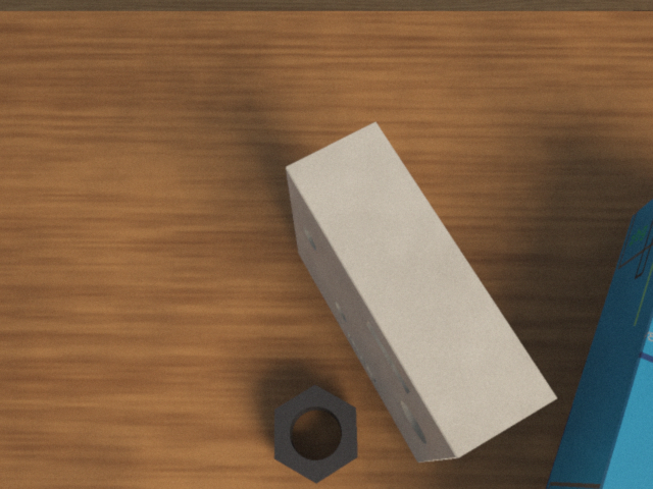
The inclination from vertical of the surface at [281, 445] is 90 deg.
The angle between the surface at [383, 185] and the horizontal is 0 deg.
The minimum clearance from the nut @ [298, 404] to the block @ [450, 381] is 1.5 cm.
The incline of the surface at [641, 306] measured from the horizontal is 90 deg.
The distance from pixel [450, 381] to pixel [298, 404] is 10.4 cm.
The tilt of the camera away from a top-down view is 19 deg.
